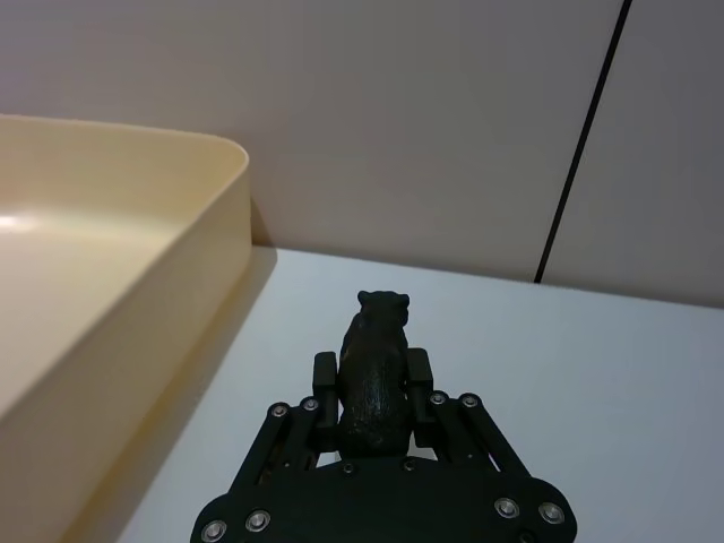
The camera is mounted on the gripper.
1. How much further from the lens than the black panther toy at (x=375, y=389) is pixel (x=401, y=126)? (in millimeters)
124 mm.
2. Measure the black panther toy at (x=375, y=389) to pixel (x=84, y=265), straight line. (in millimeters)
254 mm.
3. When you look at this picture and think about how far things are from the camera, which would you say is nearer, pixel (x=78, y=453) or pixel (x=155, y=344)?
Pixel (x=78, y=453).
